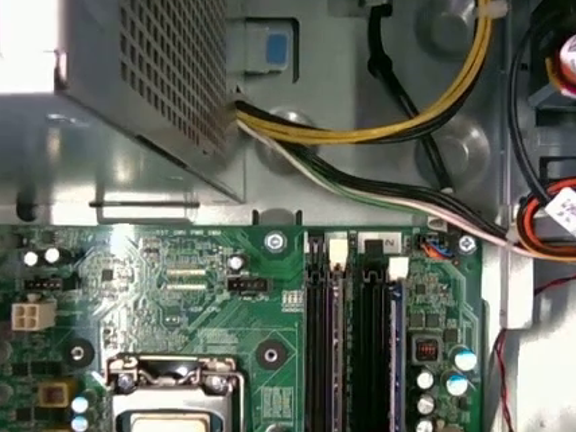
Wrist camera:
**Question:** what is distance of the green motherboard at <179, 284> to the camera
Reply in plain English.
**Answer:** The distance between the lens and the green motherboard at <179, 284> is 20.5 centimetres.

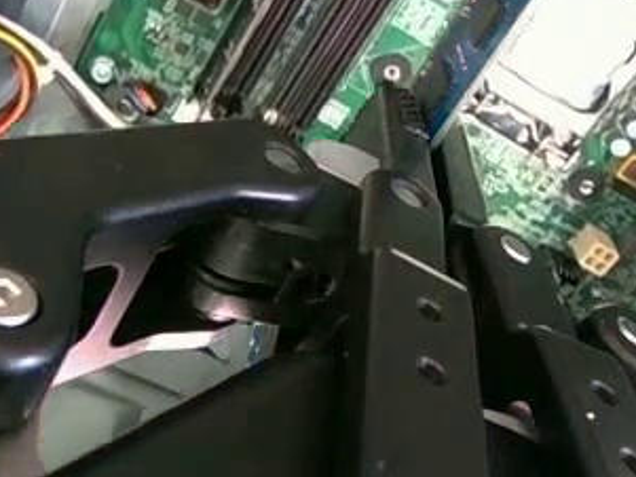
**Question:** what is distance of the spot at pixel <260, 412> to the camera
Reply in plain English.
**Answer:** The distance between the lens and the spot at pixel <260, 412> is 8.2 centimetres.

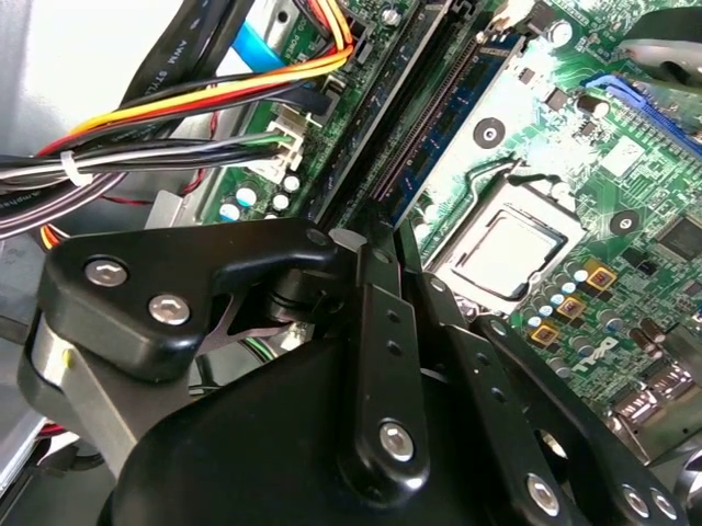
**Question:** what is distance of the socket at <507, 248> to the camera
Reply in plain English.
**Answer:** The distance between the lens and the socket at <507, 248> is 18.3 centimetres.

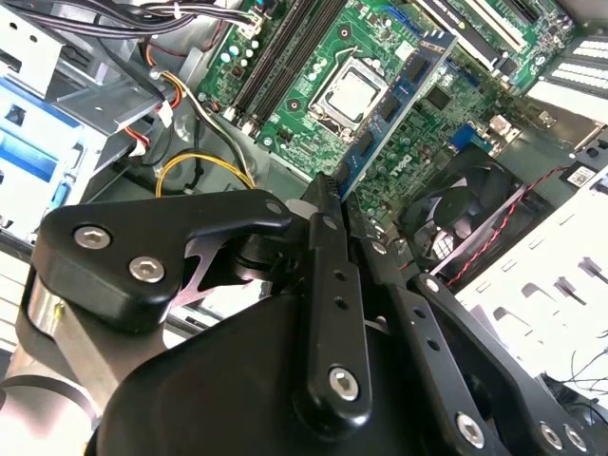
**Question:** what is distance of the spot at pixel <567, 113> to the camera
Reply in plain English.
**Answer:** The distance between the lens and the spot at pixel <567, 113> is 28.0 centimetres.

